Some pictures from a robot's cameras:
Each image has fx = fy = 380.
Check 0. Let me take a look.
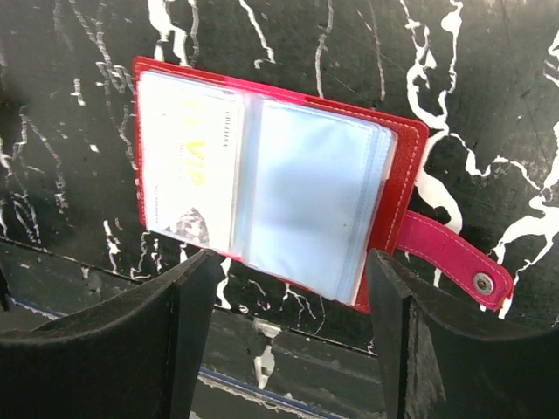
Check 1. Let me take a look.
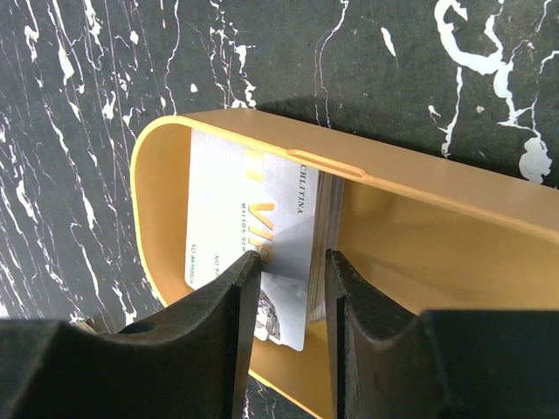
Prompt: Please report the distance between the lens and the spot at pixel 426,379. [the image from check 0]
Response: It's 7.8 cm away.

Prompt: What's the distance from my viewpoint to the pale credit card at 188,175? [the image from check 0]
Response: Approximately 21.6 cm.

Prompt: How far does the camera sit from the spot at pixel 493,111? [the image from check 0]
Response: The camera is 14.7 cm from the spot at pixel 493,111.

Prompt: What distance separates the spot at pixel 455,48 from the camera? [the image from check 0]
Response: Maybe 14.5 cm.

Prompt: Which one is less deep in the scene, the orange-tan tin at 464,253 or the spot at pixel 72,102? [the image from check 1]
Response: Going with the orange-tan tin at 464,253.

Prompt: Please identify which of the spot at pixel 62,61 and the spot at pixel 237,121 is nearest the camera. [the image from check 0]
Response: Should be the spot at pixel 237,121.

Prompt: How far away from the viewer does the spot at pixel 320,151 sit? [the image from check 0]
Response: I'd estimate 17.4 cm.

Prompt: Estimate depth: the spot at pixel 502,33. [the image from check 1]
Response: Roughly 10.4 cm from the viewpoint.

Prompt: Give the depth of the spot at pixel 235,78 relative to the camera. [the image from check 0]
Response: Depth: 19.1 cm.

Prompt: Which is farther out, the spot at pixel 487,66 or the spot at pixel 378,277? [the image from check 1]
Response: Looks like the spot at pixel 378,277.

